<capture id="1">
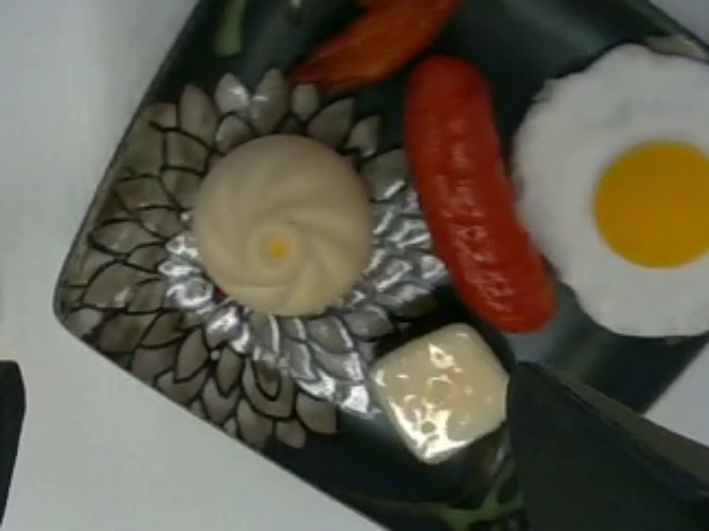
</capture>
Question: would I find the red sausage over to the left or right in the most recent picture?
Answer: Right.

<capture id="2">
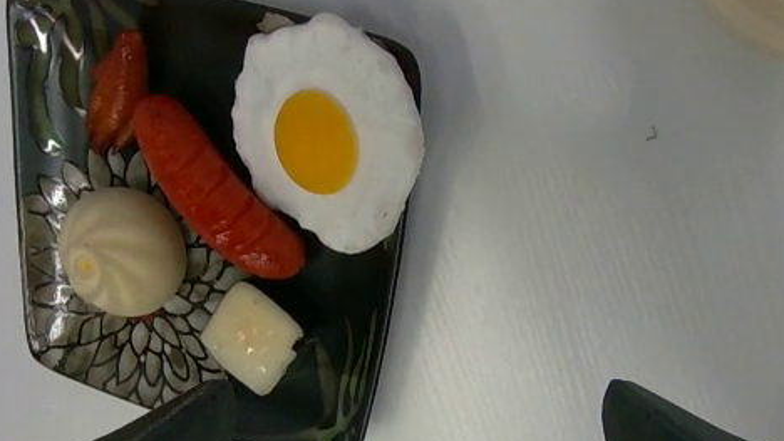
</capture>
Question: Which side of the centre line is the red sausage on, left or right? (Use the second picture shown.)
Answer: Left.

